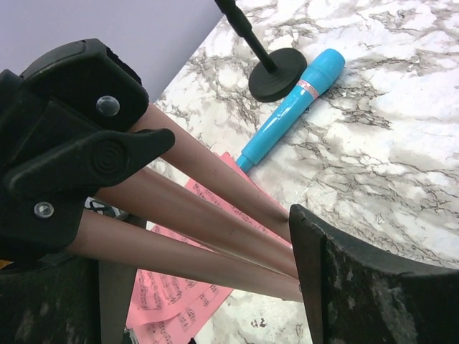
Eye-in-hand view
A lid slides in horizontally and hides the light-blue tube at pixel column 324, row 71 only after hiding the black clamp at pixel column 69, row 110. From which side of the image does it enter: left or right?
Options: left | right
left
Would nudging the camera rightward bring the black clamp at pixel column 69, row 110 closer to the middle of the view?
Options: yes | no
no
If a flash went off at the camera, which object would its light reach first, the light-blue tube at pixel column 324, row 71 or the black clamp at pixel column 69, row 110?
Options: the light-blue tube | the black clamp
the black clamp
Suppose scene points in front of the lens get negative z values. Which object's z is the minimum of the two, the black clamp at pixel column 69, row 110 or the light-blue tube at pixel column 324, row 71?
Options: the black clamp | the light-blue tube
the light-blue tube
